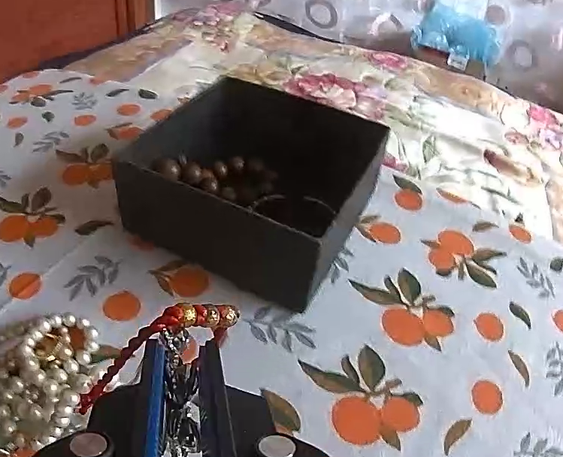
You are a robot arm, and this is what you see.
Looking through the camera, the surface at [165, 87] is about 101.1 centimetres away.
The distance separating the surface at [79, 99] and the surface at [477, 264] is roughly 37.5 centimetres.
The scene depth at the surface at [477, 264] is 29.7 centimetres.
Relative to the camera, the surface at [321, 61] sits at a depth of 128.4 centimetres.
